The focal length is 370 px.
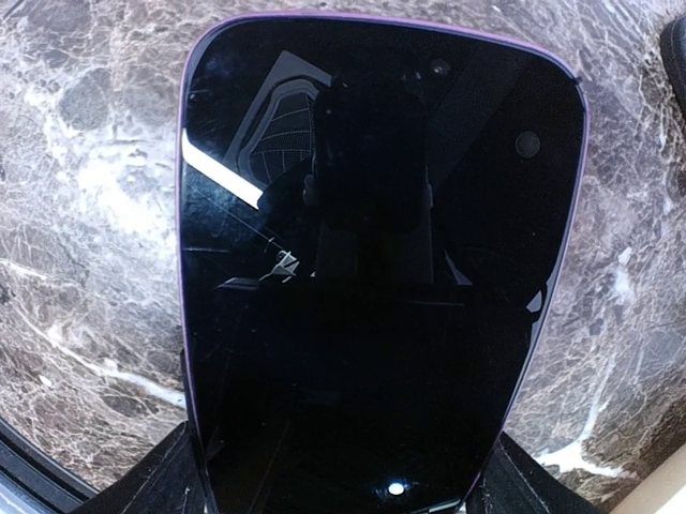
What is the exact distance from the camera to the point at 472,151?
0.07 meters

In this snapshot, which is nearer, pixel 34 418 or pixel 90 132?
pixel 90 132

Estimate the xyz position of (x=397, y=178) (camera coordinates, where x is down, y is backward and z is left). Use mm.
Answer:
(-15, -67, -12)

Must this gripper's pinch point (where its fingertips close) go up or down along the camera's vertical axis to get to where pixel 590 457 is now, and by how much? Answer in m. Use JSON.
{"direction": "down", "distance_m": 0.026}

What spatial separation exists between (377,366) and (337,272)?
22mm

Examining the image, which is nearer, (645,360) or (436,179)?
(436,179)

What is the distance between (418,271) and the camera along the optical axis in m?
0.07

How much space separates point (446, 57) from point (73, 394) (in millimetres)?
137

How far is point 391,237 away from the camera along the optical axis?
69 mm

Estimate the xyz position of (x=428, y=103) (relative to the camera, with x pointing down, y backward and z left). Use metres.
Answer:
(-0.029, -0.064, -0.018)

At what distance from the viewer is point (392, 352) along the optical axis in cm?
7.4

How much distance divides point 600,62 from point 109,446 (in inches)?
7.44

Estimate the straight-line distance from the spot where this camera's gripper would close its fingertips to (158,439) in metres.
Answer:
0.06

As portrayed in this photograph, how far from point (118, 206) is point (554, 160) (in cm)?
10.0

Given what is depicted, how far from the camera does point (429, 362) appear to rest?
74 mm

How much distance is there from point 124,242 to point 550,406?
0.13 metres

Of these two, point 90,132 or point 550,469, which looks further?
point 550,469

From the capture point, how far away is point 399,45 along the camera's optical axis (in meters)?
0.06

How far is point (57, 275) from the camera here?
0.08 metres

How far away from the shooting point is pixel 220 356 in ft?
0.24

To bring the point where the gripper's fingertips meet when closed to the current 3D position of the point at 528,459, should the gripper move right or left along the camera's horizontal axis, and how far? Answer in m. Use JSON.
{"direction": "right", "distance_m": 0.042}

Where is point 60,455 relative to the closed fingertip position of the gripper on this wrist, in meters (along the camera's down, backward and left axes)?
(0.023, -0.006, 0.104)

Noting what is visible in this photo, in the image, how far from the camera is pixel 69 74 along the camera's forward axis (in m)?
0.07

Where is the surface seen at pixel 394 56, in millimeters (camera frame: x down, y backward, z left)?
(-39, -62, -12)

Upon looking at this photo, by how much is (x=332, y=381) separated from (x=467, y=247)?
0.04 m
